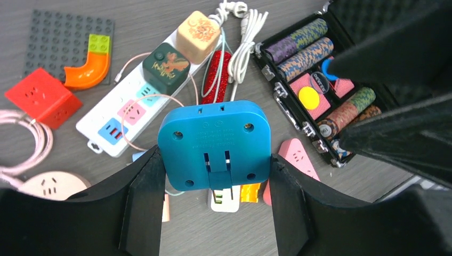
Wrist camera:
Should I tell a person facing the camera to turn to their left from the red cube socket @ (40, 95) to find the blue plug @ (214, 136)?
yes

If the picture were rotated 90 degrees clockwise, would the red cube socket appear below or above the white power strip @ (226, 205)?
above

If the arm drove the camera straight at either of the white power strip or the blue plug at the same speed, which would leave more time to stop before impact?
the white power strip

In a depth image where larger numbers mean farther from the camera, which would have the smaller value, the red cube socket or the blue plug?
the blue plug

